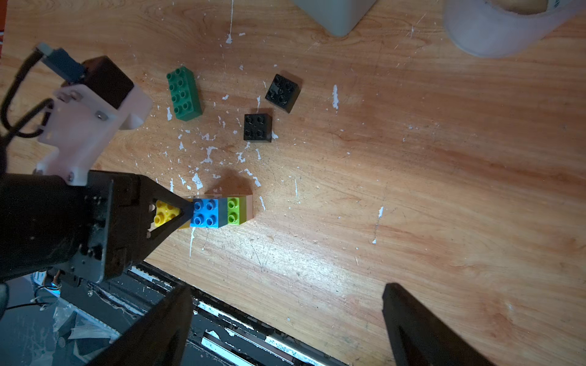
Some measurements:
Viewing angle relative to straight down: 14 deg
